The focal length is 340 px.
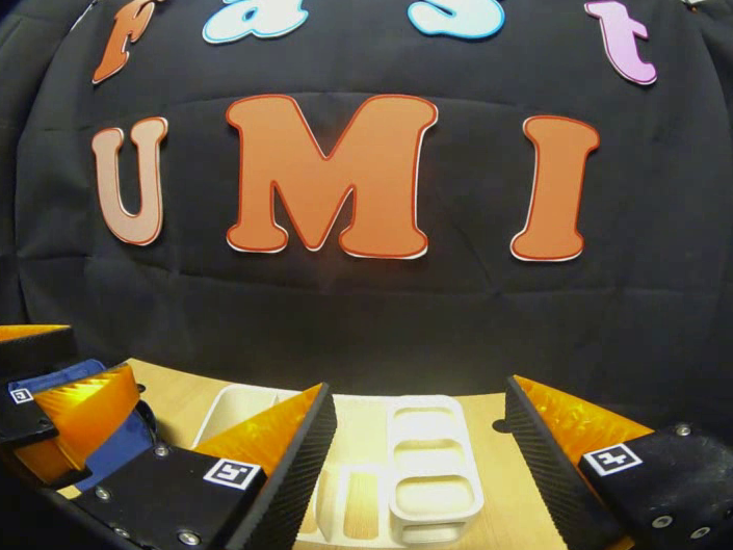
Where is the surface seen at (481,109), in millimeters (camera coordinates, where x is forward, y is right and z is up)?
(475, 191, 317)

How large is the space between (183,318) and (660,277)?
110.9 centimetres

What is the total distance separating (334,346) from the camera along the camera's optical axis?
67.4 centimetres

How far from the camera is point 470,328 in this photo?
2.071 ft

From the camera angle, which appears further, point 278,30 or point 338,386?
point 338,386

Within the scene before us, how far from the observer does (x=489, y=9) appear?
397mm

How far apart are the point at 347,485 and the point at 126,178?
79.5 centimetres

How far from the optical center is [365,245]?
22.64 inches

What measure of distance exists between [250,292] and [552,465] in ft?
2.082

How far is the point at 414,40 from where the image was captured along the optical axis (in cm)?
44.2

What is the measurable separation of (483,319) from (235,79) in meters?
0.717

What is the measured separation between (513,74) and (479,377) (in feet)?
2.323

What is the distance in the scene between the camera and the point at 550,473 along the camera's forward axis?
0.078 m

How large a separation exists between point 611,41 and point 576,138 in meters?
0.296

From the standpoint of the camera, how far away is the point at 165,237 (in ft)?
1.990

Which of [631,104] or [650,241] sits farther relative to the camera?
[650,241]

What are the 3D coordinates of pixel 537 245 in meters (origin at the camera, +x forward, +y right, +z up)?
(0.553, 0.313, 0.056)

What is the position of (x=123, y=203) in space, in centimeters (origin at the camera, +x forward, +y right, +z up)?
(57.9, -54.8, 16.0)

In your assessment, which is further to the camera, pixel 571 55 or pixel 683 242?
pixel 683 242

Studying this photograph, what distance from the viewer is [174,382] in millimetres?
743

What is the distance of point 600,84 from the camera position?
420mm
